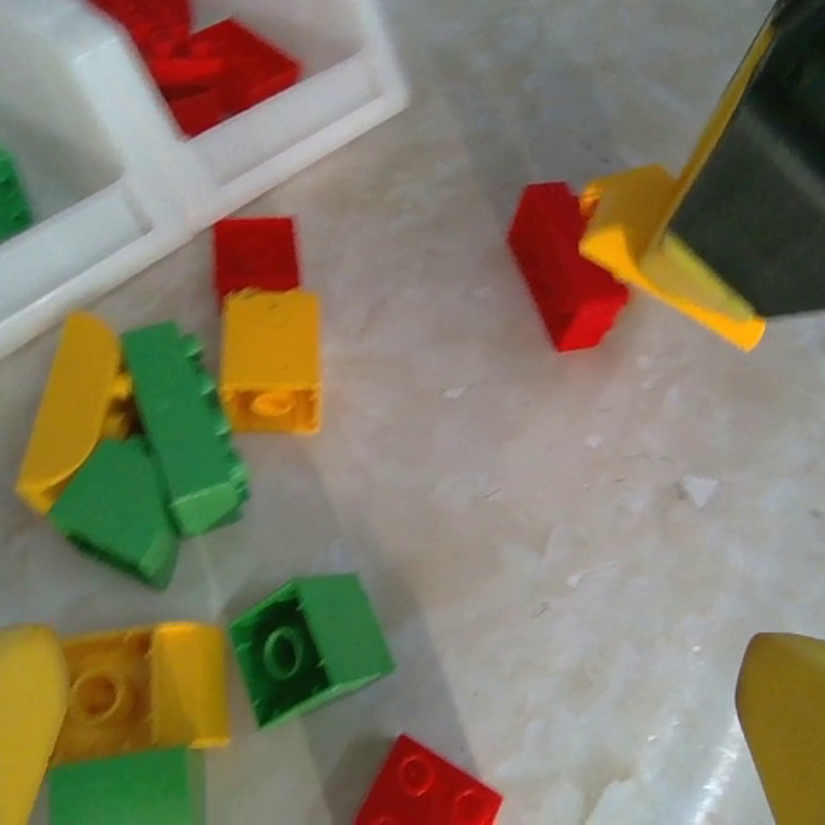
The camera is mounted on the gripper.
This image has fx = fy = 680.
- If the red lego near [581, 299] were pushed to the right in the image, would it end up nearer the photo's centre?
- No
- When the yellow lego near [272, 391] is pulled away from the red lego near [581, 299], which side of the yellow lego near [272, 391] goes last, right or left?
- Right
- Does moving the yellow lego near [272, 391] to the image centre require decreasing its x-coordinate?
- No
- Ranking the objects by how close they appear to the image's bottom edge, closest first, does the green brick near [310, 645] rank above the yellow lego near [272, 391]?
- Yes
